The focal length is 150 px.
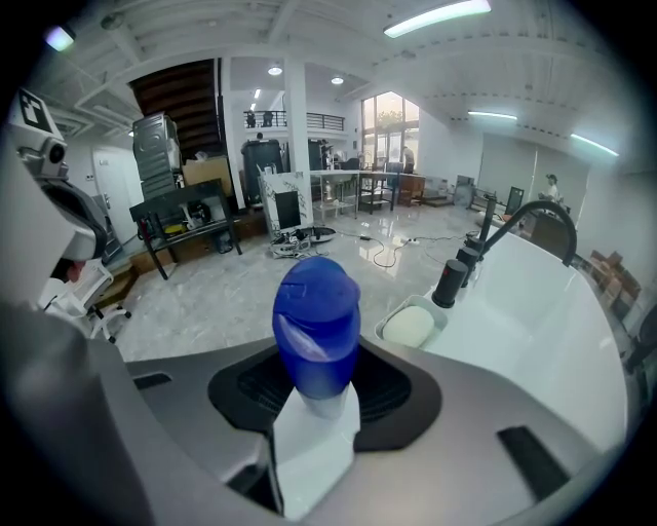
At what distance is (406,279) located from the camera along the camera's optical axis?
1208mm

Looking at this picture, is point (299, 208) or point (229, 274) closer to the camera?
point (229, 274)

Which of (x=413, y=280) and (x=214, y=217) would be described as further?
(x=214, y=217)

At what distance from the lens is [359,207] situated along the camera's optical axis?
3.198m

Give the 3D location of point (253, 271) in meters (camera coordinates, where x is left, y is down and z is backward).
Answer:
(0.736, 0.108, -1.406)

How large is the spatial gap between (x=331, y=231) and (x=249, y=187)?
146.0 centimetres

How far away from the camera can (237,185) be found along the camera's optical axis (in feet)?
6.163

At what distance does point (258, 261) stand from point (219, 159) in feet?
4.612

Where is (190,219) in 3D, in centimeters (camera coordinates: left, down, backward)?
(169.0, -50.2, -148.4)

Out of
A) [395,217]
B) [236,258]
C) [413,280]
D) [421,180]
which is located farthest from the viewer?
[421,180]

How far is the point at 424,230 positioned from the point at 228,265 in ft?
8.809

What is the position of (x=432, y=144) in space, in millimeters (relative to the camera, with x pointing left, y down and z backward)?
(-3663, -4127, -4137)

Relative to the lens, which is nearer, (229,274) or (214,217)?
(229,274)

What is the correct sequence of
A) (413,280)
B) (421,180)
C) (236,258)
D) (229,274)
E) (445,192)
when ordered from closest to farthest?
1. (413,280)
2. (229,274)
3. (236,258)
4. (421,180)
5. (445,192)

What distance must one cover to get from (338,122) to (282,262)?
8678mm

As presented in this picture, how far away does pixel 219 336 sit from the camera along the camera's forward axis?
81.2 centimetres

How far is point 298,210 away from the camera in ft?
6.071

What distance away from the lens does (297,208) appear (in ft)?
6.024

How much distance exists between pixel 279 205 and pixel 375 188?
6.952 feet

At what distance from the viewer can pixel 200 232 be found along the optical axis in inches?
56.72

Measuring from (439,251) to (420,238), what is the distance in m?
0.340

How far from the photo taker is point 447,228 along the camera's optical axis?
2.237 m

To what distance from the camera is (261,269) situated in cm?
143.5
